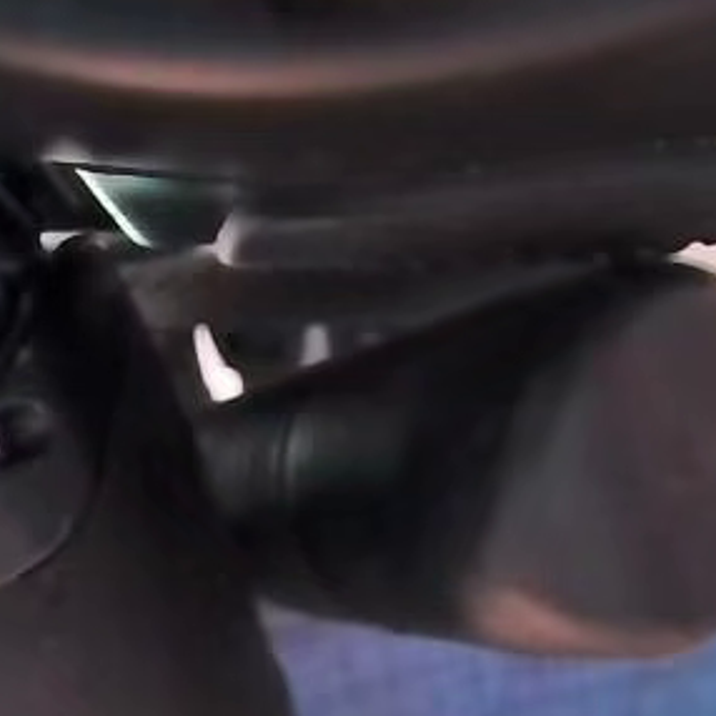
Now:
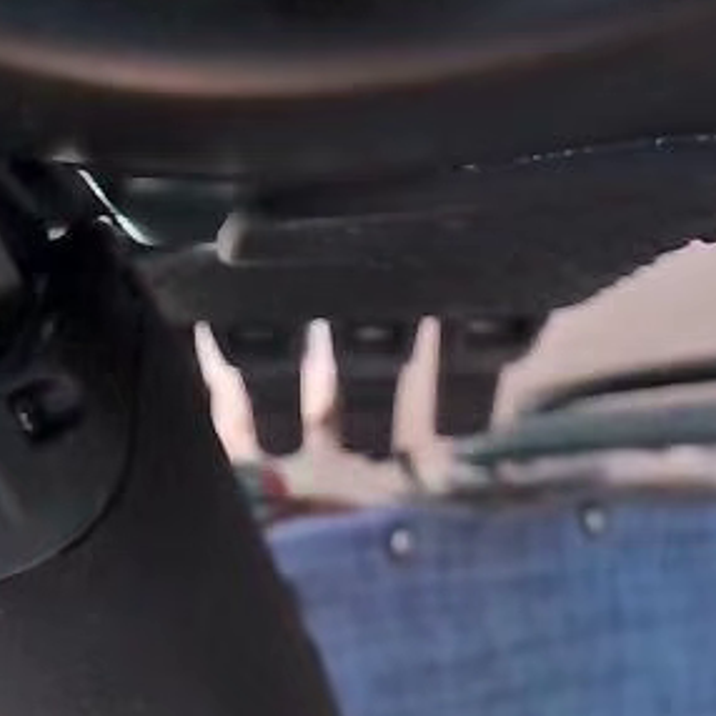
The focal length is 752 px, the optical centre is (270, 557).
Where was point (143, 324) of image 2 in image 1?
on the gripper
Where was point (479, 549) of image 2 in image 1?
hidden
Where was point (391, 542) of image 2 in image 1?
hidden
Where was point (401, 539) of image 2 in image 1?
hidden
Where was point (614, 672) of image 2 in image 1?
out of view
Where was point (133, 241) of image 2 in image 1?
on the gripper
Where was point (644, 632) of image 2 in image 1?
out of view
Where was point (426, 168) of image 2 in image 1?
on the gripper
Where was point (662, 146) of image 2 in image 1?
on the gripper
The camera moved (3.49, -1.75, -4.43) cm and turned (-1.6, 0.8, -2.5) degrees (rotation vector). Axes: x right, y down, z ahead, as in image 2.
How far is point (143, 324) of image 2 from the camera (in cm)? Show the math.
Match in image 1: it moves with the camera, so can't triangulate
Estimated depth ≈ 6.3 cm
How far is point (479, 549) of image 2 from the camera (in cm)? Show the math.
Match in image 1: hidden, so can't triangulate
Estimated depth ≈ 34.9 cm
